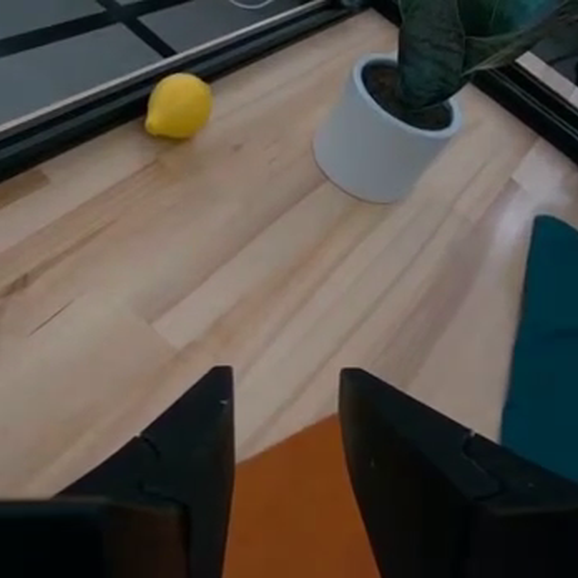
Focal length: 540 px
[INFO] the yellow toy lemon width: 4.4 cm
